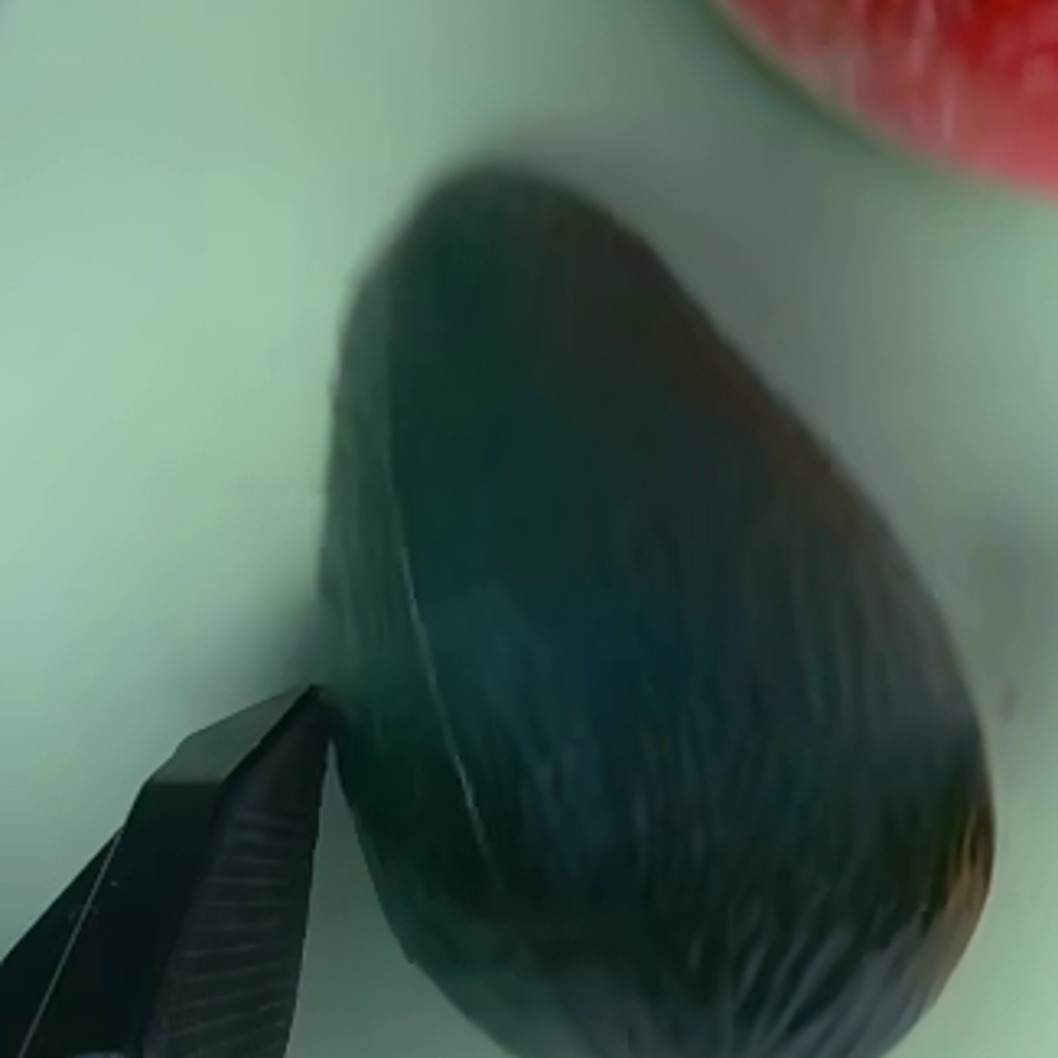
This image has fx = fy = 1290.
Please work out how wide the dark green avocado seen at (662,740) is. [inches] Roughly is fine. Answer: In reality, the dark green avocado seen at (662,740) is 2 inches wide.
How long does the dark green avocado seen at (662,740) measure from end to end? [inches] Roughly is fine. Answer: Taking its longest dimension, the dark green avocado seen at (662,740) measures about 3 inches.
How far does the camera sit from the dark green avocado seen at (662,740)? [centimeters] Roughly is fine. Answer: Measured from the camera, the dark green avocado seen at (662,740) is 10 centimeters away.
